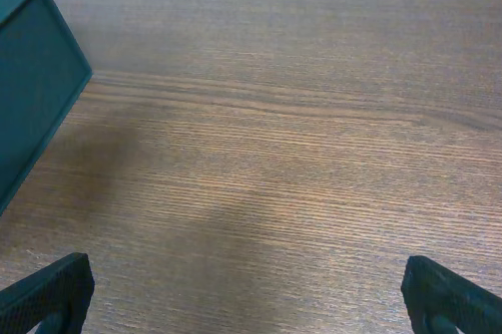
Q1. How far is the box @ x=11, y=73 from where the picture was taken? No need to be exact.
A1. 0.21 metres

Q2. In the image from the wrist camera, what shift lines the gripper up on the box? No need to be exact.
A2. left 0.15 metres; up 0.03 metres

